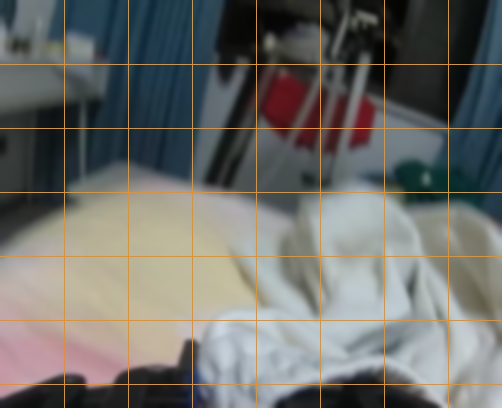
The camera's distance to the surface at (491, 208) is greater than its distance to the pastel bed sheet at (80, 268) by 1.28 m.
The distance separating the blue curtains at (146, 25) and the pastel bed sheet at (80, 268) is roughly 1.62 m.
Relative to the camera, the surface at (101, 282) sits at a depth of 0.35 m.
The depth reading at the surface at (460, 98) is 1.72 m.
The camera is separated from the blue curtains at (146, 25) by 1.69 m.
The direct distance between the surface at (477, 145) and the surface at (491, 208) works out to 0.30 m.
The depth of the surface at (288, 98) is 1.34 m.
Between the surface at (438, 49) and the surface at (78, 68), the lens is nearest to the surface at (78, 68).
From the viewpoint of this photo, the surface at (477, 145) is 1.56 m away.
